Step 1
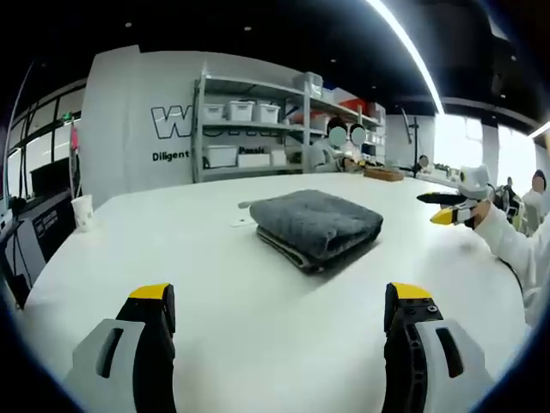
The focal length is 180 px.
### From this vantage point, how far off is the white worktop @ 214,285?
~0.19 m.

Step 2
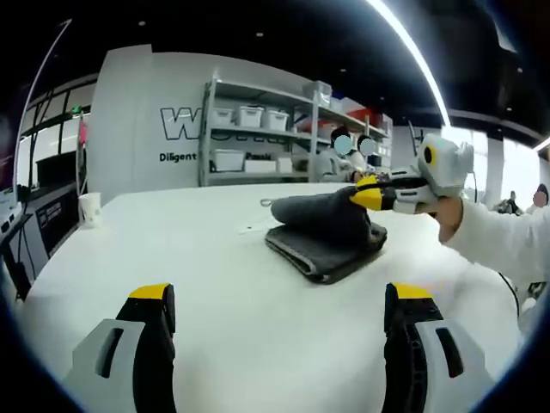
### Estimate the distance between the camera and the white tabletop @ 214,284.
~0.21 m.

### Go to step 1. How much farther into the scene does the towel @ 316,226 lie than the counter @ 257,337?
~0.09 m.

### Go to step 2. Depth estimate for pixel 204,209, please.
~0.52 m.

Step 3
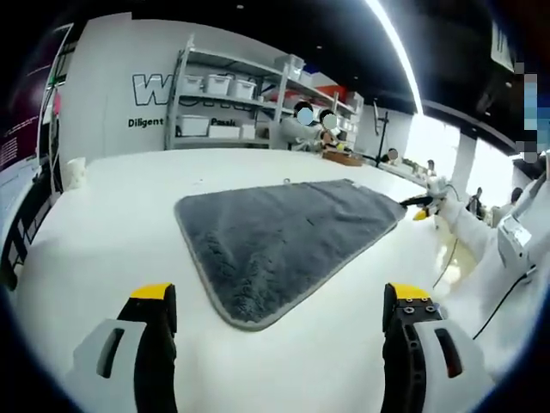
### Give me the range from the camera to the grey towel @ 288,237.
~0.30 m.

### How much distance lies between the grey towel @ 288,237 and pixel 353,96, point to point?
~5.43 m.

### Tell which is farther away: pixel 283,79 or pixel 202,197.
Pixel 283,79.

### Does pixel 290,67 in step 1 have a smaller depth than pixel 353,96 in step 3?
Yes.

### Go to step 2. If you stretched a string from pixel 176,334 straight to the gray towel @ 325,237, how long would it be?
~0.27 m.

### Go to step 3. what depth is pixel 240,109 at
~2.72 m.

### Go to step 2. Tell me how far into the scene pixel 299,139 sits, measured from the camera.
~3.07 m.

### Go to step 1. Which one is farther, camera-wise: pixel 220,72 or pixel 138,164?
Pixel 220,72.

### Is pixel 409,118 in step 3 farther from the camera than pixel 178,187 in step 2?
Yes.

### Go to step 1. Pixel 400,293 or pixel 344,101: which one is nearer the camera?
Pixel 400,293.

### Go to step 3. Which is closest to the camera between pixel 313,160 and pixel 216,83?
Pixel 313,160.

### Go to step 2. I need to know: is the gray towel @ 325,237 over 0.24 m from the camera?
Yes.

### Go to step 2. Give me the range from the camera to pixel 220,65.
~2.05 m.

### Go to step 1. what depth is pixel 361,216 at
~0.28 m.

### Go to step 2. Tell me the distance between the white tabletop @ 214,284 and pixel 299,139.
~3.16 m.

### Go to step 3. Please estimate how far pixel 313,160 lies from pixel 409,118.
~5.57 m.

